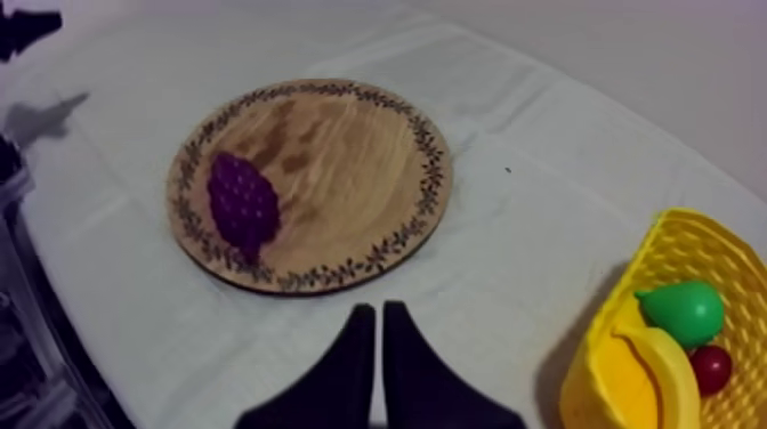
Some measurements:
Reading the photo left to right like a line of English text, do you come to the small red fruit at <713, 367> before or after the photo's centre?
After.
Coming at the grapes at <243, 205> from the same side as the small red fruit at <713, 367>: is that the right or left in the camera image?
Right.
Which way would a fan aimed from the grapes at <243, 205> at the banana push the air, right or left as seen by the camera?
Right.
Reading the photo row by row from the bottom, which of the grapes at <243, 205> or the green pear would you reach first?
The green pear.
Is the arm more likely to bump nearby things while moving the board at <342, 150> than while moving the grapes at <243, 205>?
Yes.
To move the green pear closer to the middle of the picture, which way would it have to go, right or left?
Left.
